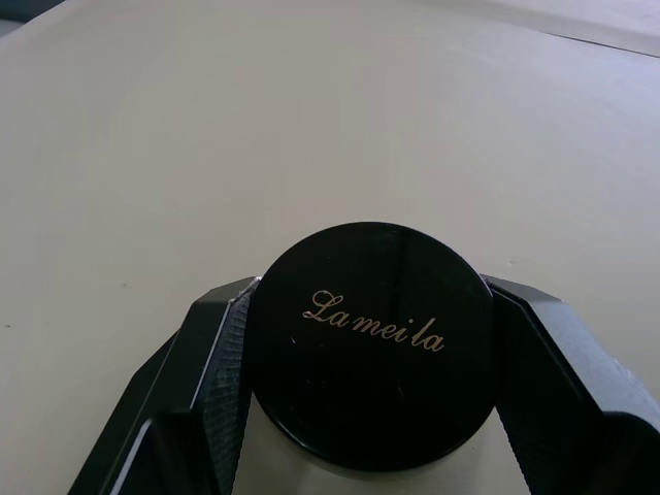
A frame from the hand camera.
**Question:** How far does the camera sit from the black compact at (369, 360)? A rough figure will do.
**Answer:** Roughly 8cm

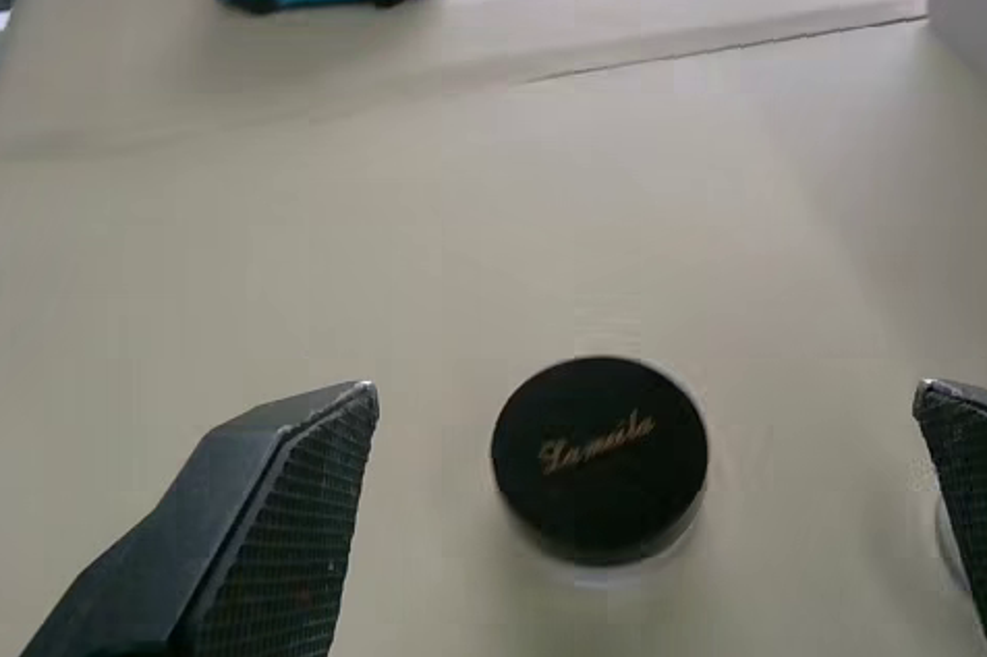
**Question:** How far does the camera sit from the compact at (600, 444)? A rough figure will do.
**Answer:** Roughly 19cm

